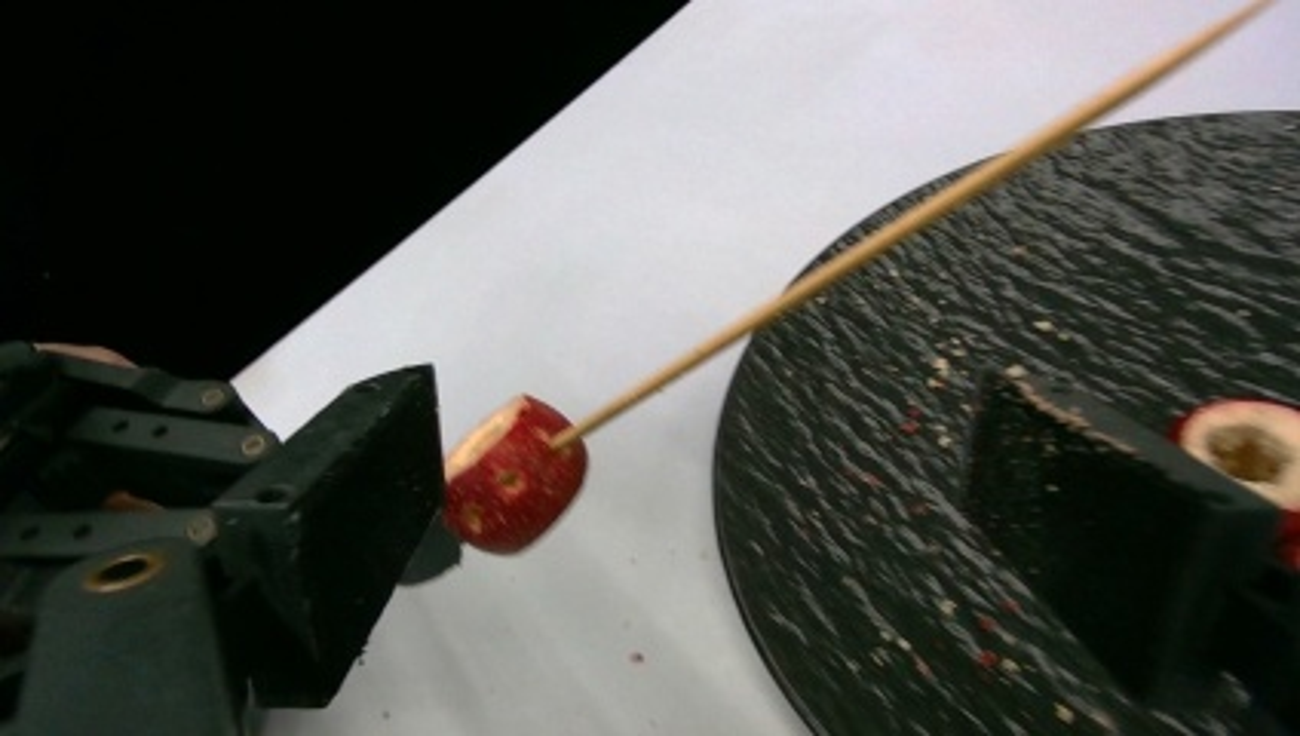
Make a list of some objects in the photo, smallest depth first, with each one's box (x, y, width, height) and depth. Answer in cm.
1. red apple piece: [445, 393, 144, 162], 13.0 cm
2. red apple piece: [1171, 399, 129, 171], 13.1 cm
3. black round plate: [714, 110, 586, 626], 18.2 cm

